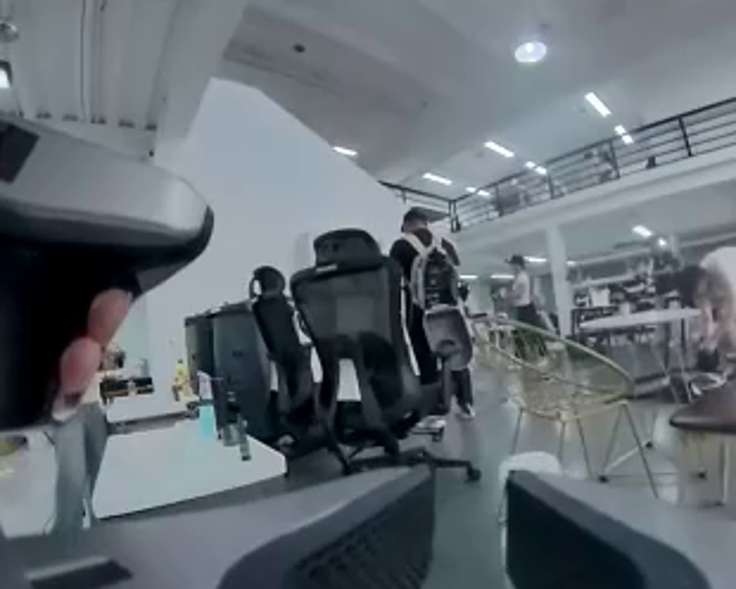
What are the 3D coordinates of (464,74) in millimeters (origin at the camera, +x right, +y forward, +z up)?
(1647, 6107, 4303)

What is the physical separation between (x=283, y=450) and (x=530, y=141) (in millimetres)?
7123

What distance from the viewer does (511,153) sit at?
6.945 m

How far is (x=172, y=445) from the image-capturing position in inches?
40.75

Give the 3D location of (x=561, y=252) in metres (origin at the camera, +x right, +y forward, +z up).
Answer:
(3.384, 5.635, 0.759)

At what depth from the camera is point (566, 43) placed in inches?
190.58

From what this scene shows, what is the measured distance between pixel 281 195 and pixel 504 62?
4952 millimetres

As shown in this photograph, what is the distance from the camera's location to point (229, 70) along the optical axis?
6.071 meters

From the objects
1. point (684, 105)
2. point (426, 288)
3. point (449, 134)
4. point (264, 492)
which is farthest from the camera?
point (449, 134)

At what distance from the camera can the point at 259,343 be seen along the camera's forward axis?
235.1 centimetres

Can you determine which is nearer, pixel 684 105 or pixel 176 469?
pixel 176 469

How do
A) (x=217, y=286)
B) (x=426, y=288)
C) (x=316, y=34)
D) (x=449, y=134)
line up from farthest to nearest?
(x=449, y=134) > (x=316, y=34) > (x=217, y=286) > (x=426, y=288)

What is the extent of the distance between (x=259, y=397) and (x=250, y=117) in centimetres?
306.0

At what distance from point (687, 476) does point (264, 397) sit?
2.343 m

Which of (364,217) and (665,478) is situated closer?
(665,478)

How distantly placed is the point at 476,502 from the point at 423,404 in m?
0.461

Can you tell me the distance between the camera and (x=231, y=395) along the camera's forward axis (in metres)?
2.491

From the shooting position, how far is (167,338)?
2.540 meters

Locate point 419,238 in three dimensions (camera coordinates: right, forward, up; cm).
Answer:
(32.5, 232.0, 36.8)

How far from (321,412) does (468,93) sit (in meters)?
7.263

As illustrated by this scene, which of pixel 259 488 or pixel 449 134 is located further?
pixel 449 134

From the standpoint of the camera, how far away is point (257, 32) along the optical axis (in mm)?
5293

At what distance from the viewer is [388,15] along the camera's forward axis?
4950 millimetres
